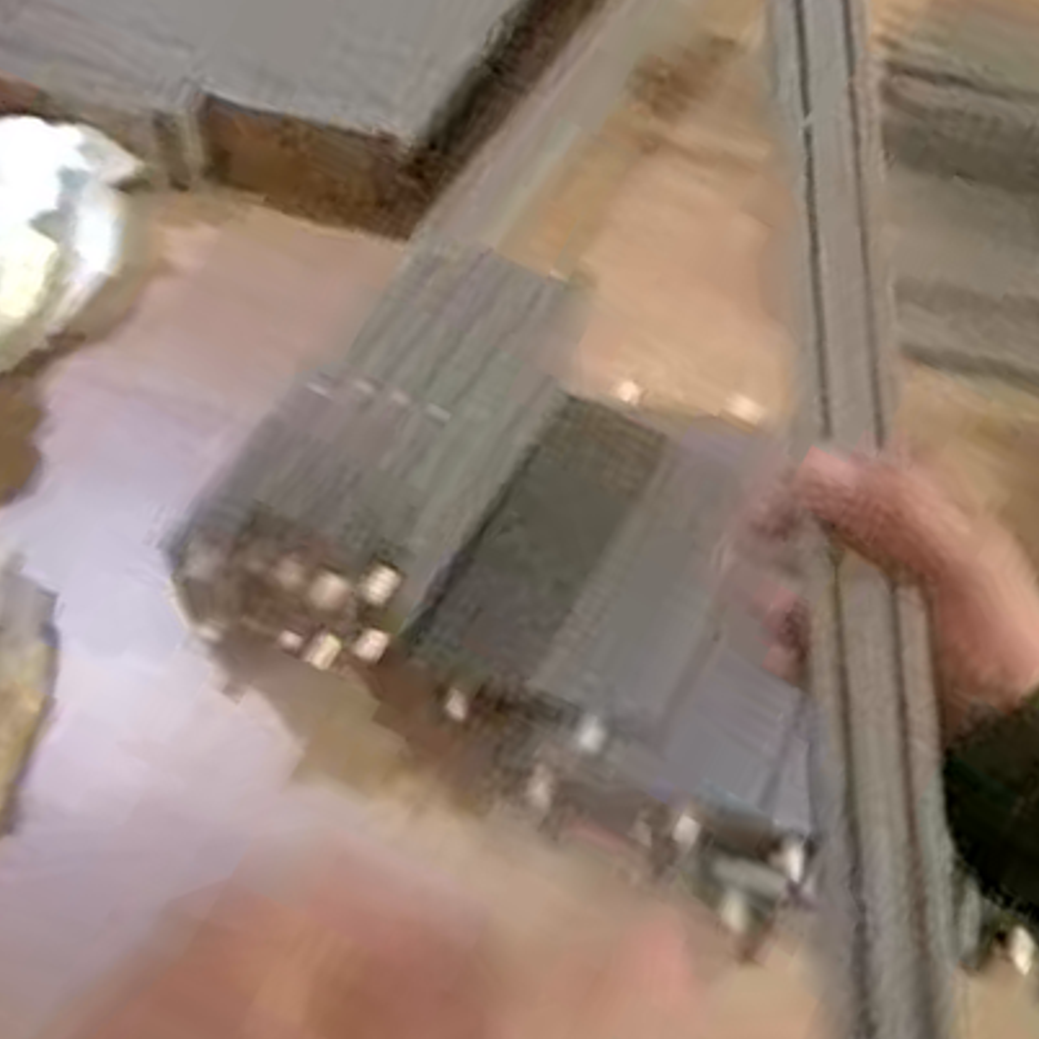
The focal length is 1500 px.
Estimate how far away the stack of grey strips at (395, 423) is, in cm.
63.1
